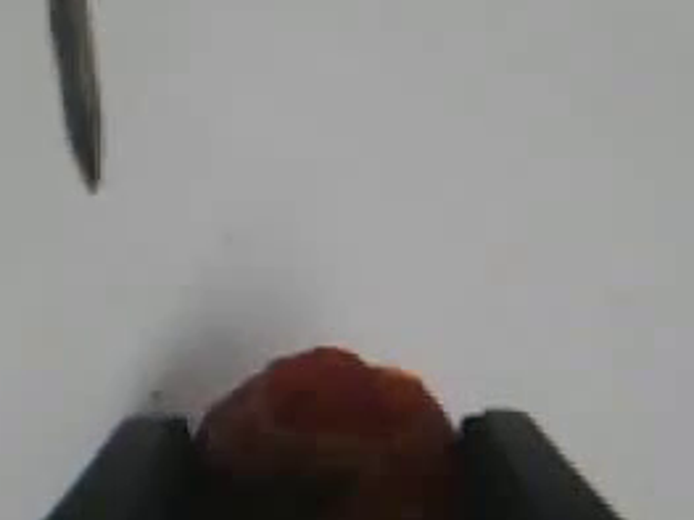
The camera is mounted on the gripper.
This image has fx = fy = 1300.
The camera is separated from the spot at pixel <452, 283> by 0.200 meters.
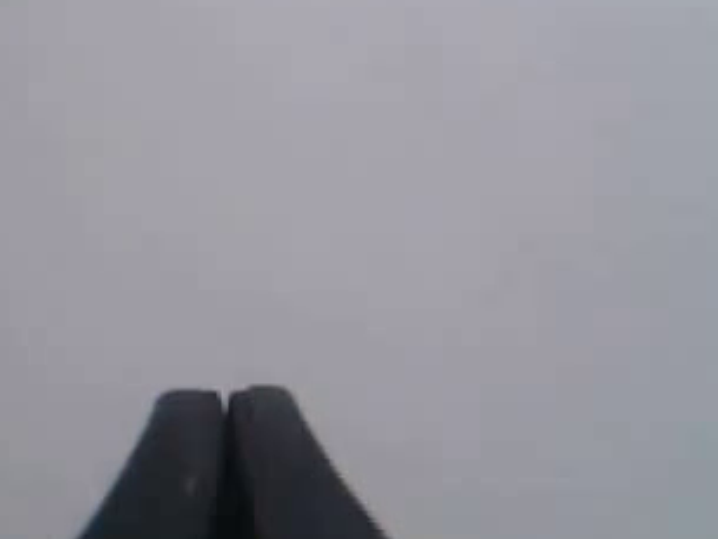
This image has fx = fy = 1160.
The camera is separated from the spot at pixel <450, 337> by 0.550 meters.
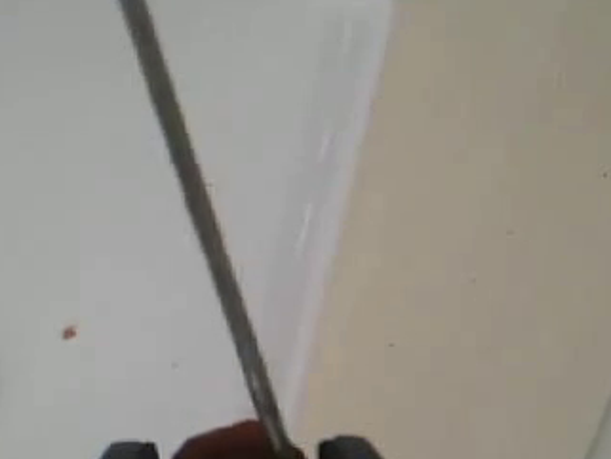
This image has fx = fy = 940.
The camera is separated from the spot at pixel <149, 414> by 0.258 meters.
